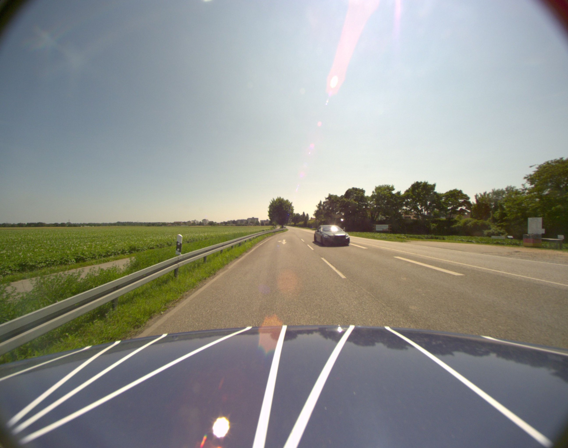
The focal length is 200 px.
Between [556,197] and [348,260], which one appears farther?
[556,197]

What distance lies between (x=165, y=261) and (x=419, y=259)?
10.4 metres

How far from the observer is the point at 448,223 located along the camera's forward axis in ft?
200

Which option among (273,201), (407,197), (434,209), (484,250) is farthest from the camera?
(273,201)

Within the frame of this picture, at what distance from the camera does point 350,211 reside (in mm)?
51341

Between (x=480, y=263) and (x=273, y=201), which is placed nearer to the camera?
(x=480, y=263)

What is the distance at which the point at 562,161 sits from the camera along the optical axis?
32028 mm

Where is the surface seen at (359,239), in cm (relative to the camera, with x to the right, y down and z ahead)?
(757, 136, 2020)

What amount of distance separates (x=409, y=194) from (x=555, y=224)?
26796 mm

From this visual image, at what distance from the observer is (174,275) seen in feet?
17.6

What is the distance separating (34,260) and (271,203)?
205 feet

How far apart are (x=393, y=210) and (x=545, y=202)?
24717mm

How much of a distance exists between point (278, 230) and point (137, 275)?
3382cm

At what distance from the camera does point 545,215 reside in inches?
1358

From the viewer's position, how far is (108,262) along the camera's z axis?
10.0 m

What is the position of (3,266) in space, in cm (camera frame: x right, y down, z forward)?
(-1072, 152, 759)

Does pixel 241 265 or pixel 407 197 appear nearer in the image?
pixel 241 265

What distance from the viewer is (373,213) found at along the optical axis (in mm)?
60213

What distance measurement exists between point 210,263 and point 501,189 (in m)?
68.6

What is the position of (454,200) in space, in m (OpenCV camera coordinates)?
(45.27, -7.02, 53.41)

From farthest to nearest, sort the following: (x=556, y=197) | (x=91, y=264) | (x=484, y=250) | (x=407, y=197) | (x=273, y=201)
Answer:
(x=273, y=201)
(x=407, y=197)
(x=556, y=197)
(x=484, y=250)
(x=91, y=264)

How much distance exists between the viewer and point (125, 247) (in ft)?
44.1

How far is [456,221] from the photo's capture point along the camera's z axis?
61.0 meters
